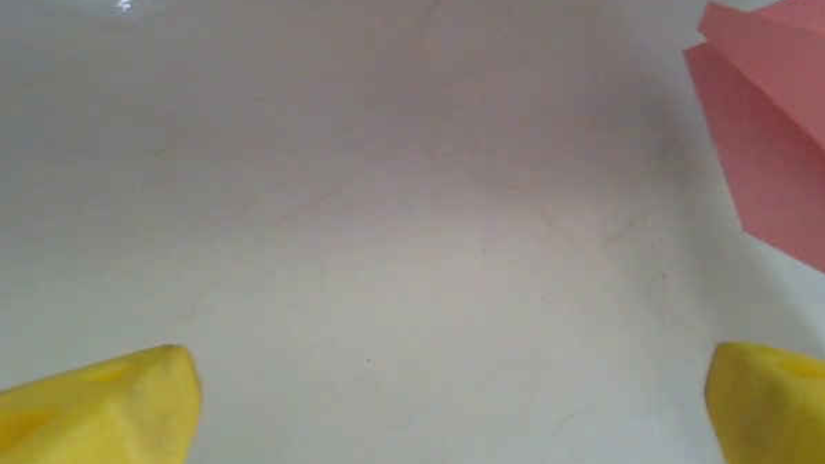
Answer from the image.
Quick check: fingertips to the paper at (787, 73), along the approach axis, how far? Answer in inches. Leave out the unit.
6.5
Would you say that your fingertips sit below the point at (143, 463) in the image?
no
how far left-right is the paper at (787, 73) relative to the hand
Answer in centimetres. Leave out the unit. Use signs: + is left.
-15.1
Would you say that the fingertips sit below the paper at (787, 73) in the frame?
yes
